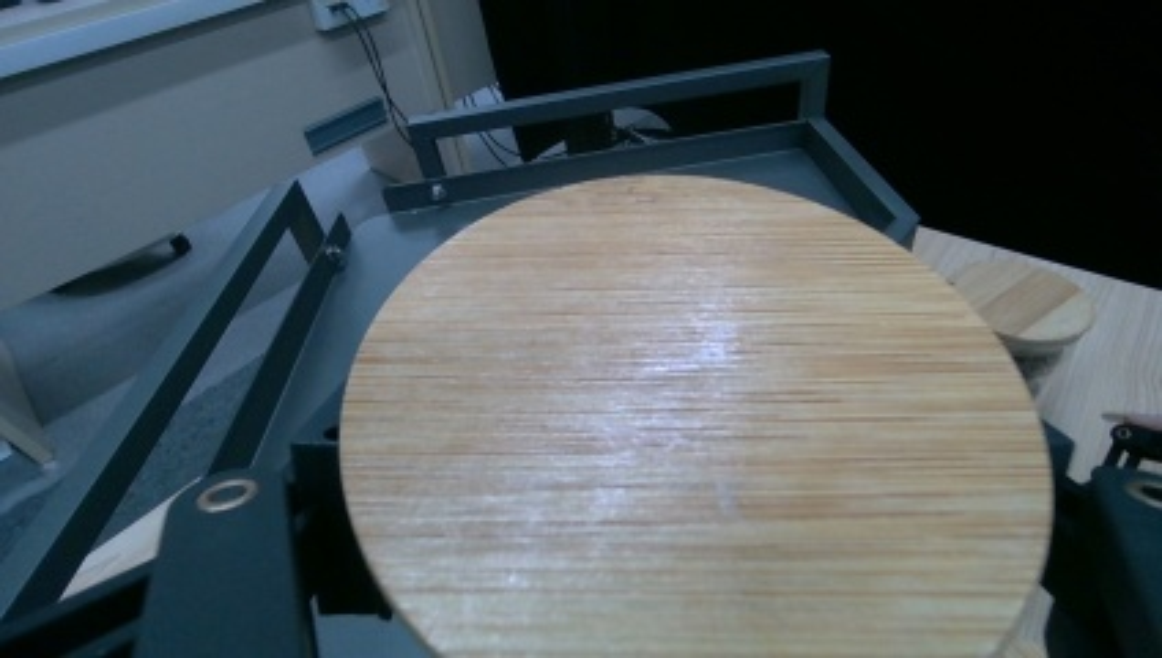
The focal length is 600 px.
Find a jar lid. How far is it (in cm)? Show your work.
Pixel: (1031, 305)
Opposite edges: (999, 265), (1066, 344)
Span in pixels = √((1066 − 999)² + (344 − 265)²) = 104 px
True span ≈ 5.4 cm
Depth = focal length × true span ÷ span in pixels = 600 × 5.4 ÷ 104 = 31.2 cm
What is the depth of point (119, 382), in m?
1.42
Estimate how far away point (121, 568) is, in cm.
32.2
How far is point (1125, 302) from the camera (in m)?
0.38
